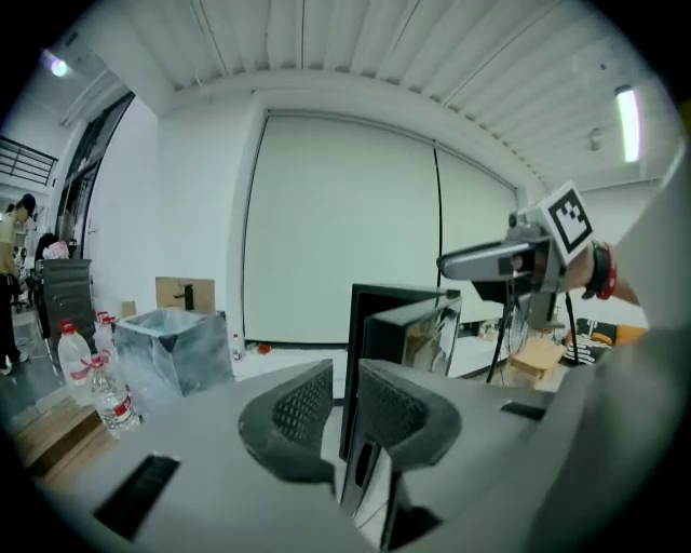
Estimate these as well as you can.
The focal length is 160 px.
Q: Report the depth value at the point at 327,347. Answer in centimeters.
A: About 146.0 centimeters.
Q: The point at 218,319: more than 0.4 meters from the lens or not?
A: Yes.
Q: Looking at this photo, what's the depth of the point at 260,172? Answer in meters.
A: About 1.149 meters.
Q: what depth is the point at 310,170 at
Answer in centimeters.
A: About 121.6 centimeters.
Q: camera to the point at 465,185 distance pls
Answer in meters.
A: About 1.482 meters.
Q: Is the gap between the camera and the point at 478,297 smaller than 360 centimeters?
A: Yes.
